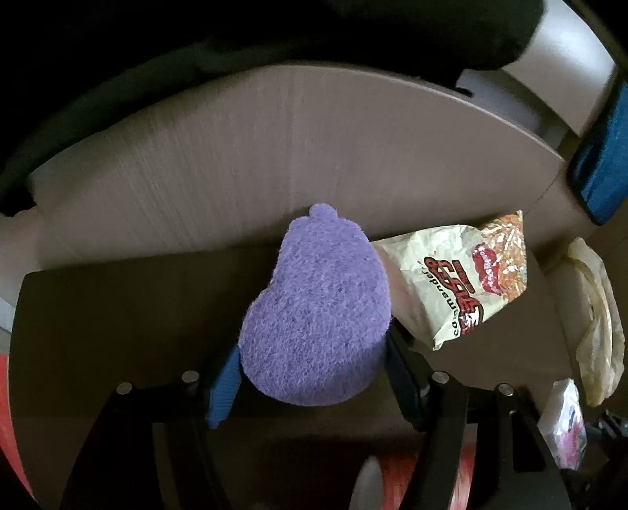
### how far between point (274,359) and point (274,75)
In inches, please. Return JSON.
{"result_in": 4.3}

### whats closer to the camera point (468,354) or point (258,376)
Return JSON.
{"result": "point (258,376)"}

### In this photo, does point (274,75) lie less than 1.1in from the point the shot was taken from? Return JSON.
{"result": false}

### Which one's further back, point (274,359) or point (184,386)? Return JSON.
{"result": "point (274,359)"}

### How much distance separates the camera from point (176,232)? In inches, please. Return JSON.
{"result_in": 5.2}

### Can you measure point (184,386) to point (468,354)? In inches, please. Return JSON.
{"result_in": 6.5}

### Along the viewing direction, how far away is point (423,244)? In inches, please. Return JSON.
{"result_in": 5.8}

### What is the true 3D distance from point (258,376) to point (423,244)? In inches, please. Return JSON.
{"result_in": 5.0}

